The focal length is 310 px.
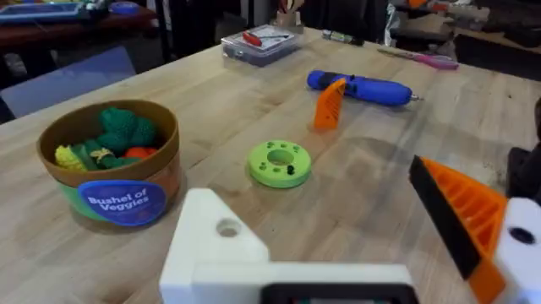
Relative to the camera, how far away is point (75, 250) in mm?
322

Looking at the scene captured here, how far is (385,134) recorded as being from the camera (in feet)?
1.743

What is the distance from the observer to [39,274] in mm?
299

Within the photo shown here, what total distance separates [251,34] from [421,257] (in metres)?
0.645

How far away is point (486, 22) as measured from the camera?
5.301 ft

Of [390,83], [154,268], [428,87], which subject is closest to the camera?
[154,268]

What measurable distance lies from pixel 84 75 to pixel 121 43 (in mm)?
2036

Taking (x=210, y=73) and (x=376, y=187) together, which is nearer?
(x=376, y=187)

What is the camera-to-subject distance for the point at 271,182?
40.4 cm

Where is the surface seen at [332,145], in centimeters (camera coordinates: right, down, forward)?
(10.4, -1.5, 49.6)

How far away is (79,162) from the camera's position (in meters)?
0.305

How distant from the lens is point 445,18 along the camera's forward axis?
61.52 inches

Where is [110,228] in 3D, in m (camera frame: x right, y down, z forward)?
(-0.177, 0.082, 0.346)

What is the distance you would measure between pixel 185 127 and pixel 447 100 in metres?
0.535

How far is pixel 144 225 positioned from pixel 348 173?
0.279 meters

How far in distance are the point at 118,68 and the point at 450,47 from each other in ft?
5.302

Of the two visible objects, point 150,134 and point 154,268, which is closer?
point 154,268

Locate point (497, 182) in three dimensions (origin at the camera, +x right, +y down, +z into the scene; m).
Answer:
(0.332, 0.040, 0.445)

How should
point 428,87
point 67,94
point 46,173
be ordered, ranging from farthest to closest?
point 67,94, point 428,87, point 46,173

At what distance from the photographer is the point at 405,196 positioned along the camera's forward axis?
412 millimetres

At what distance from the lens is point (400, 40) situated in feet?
4.560

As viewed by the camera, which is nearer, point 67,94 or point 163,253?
point 163,253

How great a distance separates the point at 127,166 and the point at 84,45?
3490 mm
